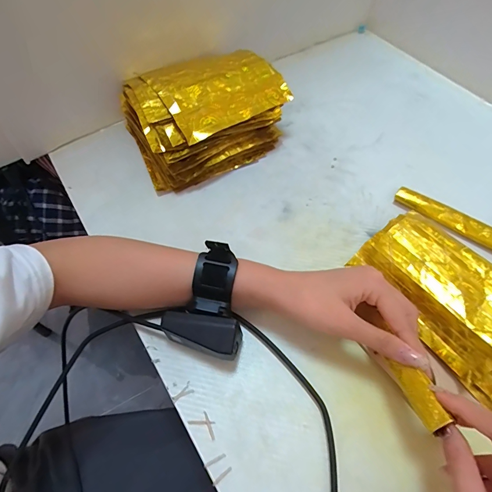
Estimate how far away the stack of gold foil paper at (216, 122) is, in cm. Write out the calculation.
Opposite edges: (136, 143), (286, 82)
Real size ≈ 20.4 cm
Apparent size = √((286 − 136)² + (143 − 82)²) = 162 px
Focal length ≈ 350 px
Depth = focal length × real size ÷ apparent size = 350 × 20.4 ÷ 162 = 44.1 cm
